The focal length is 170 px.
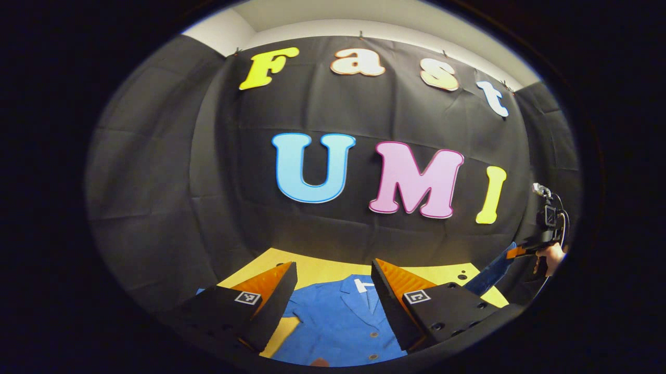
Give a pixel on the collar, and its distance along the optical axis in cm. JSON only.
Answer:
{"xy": [364, 285], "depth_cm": 50.6}

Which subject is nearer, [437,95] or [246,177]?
[437,95]

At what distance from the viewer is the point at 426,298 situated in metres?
0.06

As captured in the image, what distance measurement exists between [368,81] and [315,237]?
0.79m

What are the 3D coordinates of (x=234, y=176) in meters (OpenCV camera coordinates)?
(-0.468, -0.083, 0.692)

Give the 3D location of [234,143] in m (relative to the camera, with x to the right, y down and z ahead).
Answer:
(-0.460, -0.255, 0.652)

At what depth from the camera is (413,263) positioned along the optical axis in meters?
0.66

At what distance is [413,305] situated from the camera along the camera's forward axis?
0.06 m

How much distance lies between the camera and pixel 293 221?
2.302ft

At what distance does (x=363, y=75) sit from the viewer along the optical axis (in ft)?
1.72

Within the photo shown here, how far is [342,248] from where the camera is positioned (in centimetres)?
69.6

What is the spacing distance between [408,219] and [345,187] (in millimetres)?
297

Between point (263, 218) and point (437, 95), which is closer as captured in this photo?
point (437, 95)

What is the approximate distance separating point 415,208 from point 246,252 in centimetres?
88.7

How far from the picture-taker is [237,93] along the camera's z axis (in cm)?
58.9

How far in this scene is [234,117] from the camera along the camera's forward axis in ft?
2.03

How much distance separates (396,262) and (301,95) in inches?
36.80
